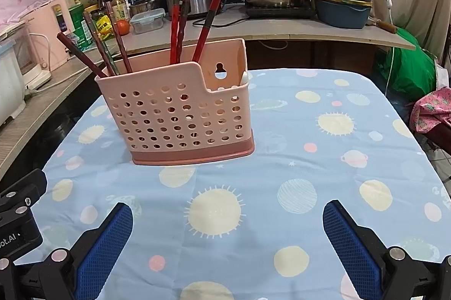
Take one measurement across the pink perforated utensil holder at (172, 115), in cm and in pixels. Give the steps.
Real size ~ 16.0 cm
Edge pixels: (168, 49), (186, 164)
Apparent size = sqrt((186 - 168)**2 + (164 - 49)**2) = 116 px
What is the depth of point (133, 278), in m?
0.206
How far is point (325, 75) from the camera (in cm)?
49.0
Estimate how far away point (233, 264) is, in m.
0.213
